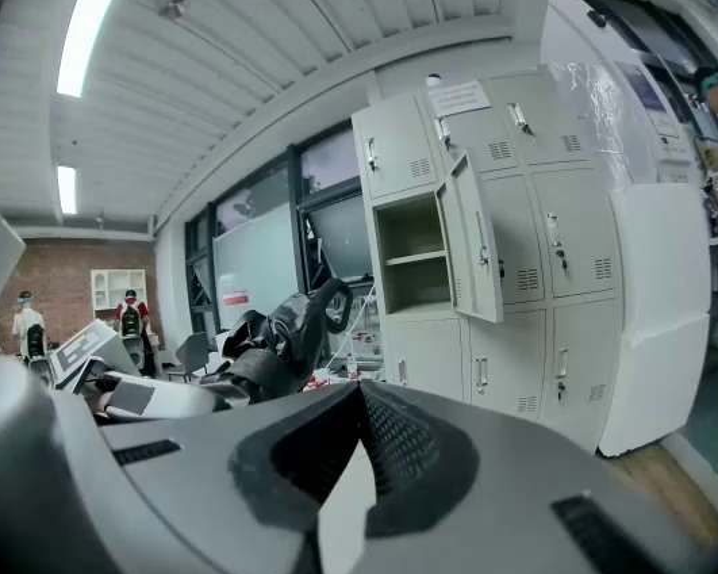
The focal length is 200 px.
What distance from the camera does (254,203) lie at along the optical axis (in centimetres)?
212.1

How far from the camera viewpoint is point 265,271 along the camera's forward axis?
2019 mm

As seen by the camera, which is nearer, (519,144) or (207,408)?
(207,408)

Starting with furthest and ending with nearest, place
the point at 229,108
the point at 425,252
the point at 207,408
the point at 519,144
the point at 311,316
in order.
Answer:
the point at 229,108 → the point at 425,252 → the point at 519,144 → the point at 311,316 → the point at 207,408

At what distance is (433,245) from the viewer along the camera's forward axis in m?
0.991

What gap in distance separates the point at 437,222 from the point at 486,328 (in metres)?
0.604

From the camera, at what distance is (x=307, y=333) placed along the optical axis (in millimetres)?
191

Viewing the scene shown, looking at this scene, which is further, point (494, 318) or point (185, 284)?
point (185, 284)

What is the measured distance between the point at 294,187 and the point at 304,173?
0.218 m

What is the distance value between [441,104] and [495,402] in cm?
111.8

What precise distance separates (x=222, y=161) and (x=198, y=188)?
2.271 ft

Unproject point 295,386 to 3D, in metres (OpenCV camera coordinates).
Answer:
(-0.058, 0.090, 0.173)

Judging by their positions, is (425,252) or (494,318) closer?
(494,318)

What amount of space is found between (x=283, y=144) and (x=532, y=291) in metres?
2.391

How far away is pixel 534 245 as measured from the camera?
509mm

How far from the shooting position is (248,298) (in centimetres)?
151.1

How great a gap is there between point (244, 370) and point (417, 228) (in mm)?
1037

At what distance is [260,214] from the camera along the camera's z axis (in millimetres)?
2073

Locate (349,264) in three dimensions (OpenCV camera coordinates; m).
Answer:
(-0.080, -0.187, 1.704)

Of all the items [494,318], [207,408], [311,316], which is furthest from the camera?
[494,318]

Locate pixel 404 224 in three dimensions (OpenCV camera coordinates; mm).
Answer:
(246, -337, 1046)

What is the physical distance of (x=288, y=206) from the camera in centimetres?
186.4

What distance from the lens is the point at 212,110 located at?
1.311m
